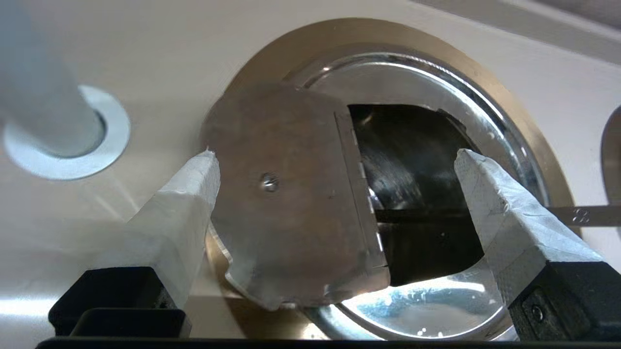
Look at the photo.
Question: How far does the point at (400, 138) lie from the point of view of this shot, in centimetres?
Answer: 25.0

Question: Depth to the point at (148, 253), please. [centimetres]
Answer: 7.8

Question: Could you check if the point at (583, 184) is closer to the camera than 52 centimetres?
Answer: Yep.

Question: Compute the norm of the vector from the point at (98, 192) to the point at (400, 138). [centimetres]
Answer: 20.8

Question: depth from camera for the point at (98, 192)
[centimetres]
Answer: 17.6

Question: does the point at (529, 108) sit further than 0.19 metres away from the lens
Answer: Yep.

